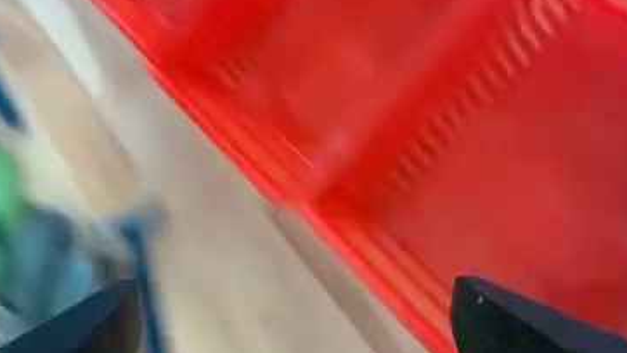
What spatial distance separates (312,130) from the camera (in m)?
0.29

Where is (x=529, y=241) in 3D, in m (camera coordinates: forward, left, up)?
(0.236, -0.086, -0.027)

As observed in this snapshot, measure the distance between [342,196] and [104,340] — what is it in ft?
0.53

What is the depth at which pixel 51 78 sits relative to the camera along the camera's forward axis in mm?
397

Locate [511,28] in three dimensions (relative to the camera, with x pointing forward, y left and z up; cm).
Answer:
(23.7, -7.8, 5.8)

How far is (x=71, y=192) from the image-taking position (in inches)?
14.13

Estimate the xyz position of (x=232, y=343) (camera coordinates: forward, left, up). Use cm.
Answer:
(28.2, 4.2, -8.6)

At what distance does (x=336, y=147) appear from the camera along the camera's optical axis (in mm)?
220

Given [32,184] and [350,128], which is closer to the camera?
[350,128]

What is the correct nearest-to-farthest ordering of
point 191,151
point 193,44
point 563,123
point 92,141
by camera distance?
point 563,123 → point 193,44 → point 191,151 → point 92,141

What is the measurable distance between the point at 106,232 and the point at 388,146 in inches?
7.59

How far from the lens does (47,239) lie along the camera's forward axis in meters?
0.31

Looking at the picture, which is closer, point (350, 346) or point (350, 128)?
point (350, 128)

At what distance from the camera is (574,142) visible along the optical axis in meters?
0.24

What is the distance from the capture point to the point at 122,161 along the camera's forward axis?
346 mm

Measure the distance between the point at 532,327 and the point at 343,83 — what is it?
0.698ft

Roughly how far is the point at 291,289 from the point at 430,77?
0.12m

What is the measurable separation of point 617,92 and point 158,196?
0.766 ft

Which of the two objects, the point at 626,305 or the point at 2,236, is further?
the point at 2,236

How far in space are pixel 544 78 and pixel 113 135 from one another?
0.25 metres

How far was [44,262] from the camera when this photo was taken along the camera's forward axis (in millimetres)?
302

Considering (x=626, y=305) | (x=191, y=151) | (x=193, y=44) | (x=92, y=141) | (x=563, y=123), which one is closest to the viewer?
(x=626, y=305)

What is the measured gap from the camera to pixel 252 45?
1.039 feet
